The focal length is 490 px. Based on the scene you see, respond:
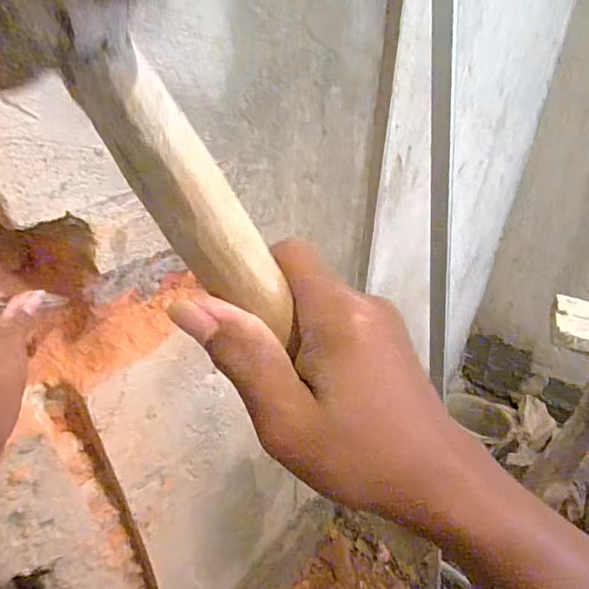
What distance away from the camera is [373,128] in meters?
0.67

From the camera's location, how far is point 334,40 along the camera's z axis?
53.9 cm

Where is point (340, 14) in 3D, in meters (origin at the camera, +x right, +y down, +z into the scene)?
(0.054, -0.299, 0.527)

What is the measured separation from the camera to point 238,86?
0.47 m

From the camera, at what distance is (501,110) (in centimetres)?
105.3

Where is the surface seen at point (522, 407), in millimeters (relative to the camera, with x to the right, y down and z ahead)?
(848, 417, 1681)

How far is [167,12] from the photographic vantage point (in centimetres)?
38.8

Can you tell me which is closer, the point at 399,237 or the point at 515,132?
the point at 399,237

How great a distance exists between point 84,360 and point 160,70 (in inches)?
11.25

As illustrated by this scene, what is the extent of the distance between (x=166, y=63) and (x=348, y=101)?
267 millimetres

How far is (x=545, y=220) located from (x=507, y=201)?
15.1 centimetres

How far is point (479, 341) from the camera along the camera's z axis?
1767mm

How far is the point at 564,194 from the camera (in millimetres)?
1371

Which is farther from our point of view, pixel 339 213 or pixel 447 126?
pixel 339 213

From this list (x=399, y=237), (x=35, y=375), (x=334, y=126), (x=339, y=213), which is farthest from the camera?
(x=399, y=237)

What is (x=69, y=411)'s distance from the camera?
0.51 m

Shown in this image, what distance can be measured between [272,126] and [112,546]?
543mm

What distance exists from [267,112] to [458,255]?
817mm

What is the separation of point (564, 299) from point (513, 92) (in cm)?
54.1

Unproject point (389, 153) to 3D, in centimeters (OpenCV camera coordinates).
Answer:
(15.1, -21.7, 74.0)

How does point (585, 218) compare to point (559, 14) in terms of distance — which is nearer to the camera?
point (559, 14)

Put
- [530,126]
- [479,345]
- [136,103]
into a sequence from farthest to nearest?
[479,345]
[530,126]
[136,103]

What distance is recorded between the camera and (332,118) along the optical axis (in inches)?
23.38
